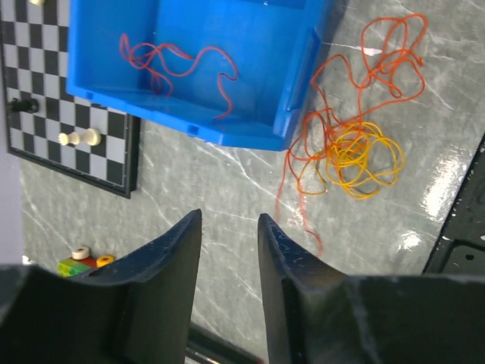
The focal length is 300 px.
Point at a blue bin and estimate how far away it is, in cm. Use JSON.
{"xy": [270, 37], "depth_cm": 32.5}
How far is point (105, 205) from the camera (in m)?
0.50
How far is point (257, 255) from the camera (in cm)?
39.1
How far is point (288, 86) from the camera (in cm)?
27.4
